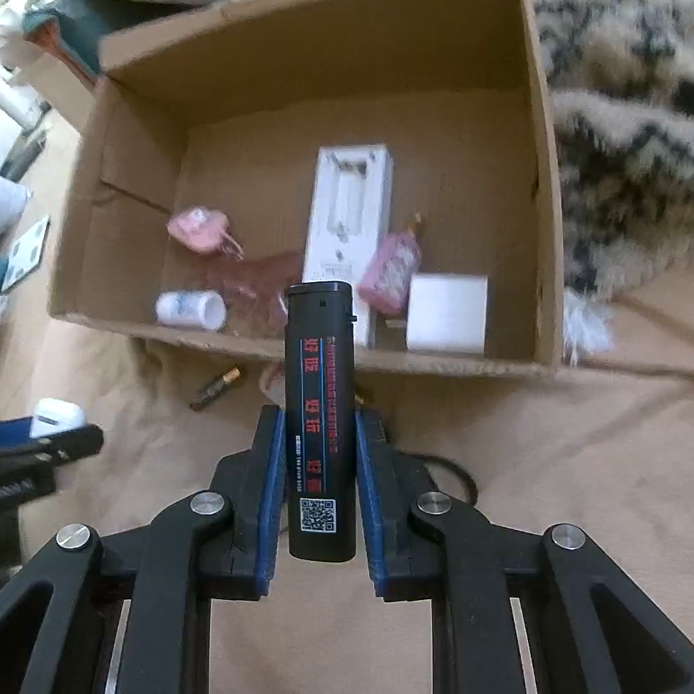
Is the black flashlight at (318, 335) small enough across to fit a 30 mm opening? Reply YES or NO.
YES
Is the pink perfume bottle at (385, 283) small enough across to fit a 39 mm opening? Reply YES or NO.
YES
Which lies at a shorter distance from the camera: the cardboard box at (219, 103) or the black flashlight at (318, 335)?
the black flashlight
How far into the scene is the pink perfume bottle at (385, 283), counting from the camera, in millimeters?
228 mm
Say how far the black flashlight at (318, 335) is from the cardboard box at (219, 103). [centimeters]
26.7 cm
